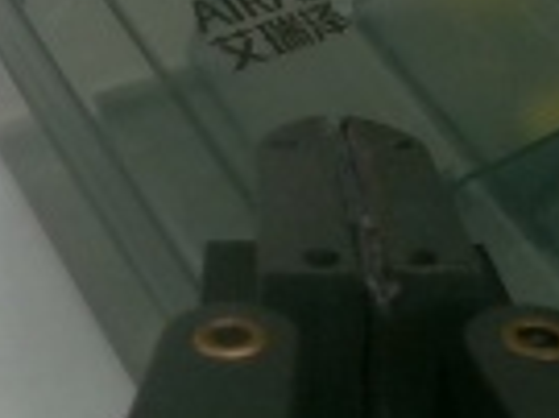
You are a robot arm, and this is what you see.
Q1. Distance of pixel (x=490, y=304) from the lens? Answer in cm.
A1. Roughly 8.2 cm.

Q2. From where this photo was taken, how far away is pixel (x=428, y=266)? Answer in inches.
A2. The camera is 3.3 in from pixel (x=428, y=266).

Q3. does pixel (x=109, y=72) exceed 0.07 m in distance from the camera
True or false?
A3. true

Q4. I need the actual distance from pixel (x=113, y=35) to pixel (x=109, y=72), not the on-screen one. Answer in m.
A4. Just about 0.009 m.

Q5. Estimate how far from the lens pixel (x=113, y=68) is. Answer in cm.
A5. Estimated at 13.1 cm.

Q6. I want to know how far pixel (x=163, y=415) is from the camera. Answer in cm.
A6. Looks like 6.5 cm.

